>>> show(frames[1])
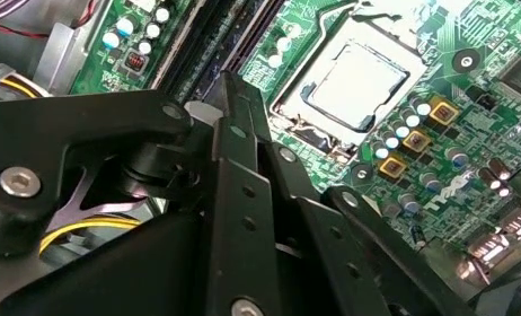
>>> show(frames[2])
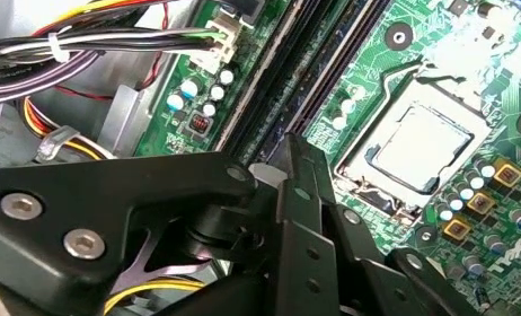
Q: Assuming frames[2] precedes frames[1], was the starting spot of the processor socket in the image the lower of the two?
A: Yes.
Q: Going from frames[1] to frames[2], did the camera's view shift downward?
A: No.
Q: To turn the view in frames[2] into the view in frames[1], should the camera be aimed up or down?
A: Down.
